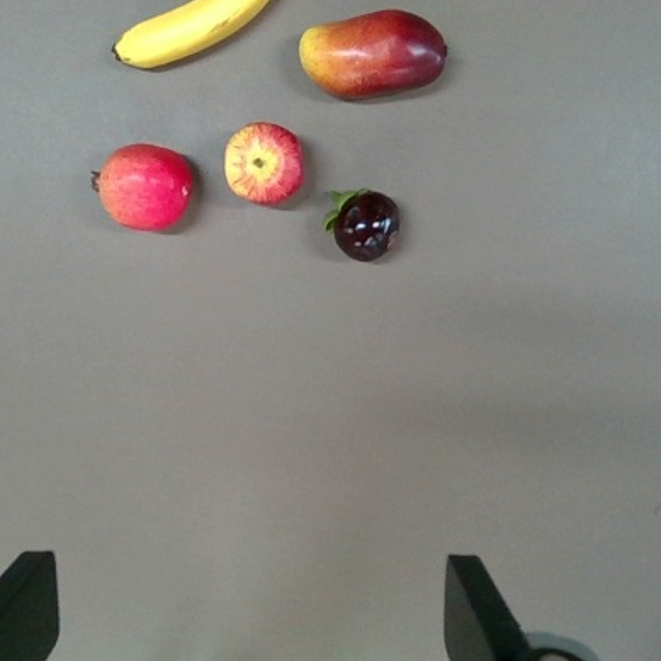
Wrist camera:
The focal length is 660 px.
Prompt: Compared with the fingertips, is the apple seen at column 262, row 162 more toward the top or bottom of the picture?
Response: top

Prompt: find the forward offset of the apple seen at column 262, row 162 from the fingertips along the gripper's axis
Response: 399mm

